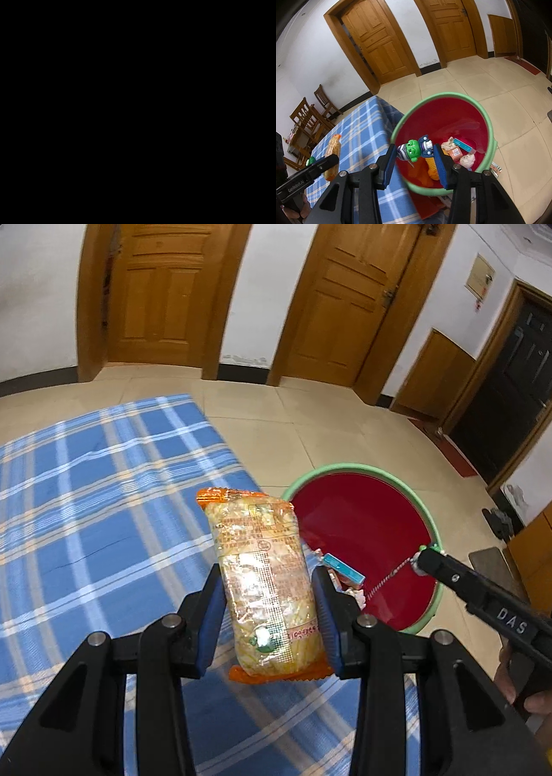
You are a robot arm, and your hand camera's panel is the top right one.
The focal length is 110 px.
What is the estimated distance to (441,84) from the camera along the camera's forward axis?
1.286 meters

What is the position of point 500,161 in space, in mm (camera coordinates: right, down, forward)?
(562, 273, 481)

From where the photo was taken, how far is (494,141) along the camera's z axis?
6.27 inches

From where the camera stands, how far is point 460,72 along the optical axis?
1318mm

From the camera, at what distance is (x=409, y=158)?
0.395 feet

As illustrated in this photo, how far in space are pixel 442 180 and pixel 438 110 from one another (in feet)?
0.848

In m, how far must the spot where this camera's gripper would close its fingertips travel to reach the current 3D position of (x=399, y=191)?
0.084

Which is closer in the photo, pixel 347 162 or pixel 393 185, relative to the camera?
pixel 393 185

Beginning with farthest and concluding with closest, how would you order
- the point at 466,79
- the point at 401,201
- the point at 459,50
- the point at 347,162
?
1. the point at 459,50
2. the point at 466,79
3. the point at 347,162
4. the point at 401,201

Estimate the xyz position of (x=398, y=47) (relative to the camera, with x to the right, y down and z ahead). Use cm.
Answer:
(-27.2, -121.4, 147.9)

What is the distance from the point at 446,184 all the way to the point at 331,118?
3.011m

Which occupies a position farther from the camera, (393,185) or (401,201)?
(393,185)

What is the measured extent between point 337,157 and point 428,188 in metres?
0.161

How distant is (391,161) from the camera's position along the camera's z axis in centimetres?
8.9

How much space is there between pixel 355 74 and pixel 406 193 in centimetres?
196.9

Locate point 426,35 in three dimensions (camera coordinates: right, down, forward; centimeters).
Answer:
(17.8, -123.9, 117.2)

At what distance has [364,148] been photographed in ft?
0.776

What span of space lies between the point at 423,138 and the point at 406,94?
1.372 meters

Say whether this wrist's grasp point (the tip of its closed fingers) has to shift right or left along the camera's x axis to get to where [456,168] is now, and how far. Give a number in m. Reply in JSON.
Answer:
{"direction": "right", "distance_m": 0.033}

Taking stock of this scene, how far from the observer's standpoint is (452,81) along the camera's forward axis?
1246mm

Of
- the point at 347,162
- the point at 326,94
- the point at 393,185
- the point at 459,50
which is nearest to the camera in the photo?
the point at 393,185

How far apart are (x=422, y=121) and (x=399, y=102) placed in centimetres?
109.2

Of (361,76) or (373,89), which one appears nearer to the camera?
(361,76)

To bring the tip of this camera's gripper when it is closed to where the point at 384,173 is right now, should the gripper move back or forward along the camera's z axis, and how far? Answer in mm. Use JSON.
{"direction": "back", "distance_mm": 57}

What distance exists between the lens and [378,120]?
0.294 metres

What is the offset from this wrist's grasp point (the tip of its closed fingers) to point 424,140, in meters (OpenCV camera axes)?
(0.012, -0.010, 0.001)

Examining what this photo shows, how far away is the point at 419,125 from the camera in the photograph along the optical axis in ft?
1.094
